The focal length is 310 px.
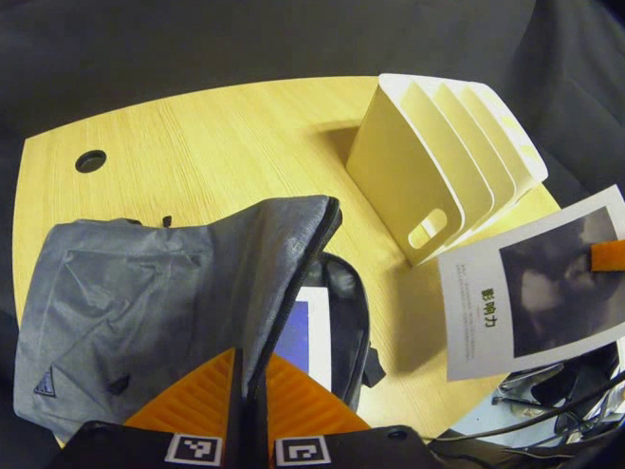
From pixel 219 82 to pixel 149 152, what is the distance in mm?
249

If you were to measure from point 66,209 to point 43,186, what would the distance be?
3.35 inches

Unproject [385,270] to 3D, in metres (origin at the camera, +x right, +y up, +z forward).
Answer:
(0.109, -0.058, 0.434)

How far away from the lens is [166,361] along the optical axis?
0.264 meters

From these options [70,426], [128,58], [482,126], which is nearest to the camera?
[70,426]

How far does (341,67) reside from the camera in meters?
0.668

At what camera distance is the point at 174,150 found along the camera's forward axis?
1.460ft

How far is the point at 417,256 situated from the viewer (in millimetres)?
434

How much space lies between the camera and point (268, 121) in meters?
0.538

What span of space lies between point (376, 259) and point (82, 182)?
47.2 centimetres

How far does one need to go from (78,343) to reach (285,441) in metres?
0.297

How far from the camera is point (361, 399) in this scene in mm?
326

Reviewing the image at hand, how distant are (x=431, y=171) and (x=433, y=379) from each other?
317 millimetres

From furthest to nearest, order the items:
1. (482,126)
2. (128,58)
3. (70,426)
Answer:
(482,126) > (128,58) > (70,426)

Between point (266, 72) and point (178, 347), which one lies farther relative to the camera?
point (266, 72)

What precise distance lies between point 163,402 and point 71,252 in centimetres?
31.1

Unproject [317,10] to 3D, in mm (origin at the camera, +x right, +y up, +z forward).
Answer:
(45, 502, 452)

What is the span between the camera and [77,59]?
11.84 inches

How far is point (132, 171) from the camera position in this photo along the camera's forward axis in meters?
0.402

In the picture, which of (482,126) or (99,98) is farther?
(482,126)

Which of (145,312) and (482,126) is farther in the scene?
(482,126)

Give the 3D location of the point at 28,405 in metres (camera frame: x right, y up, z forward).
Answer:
(-0.290, -0.223, 0.165)

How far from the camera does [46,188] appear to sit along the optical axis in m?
0.341
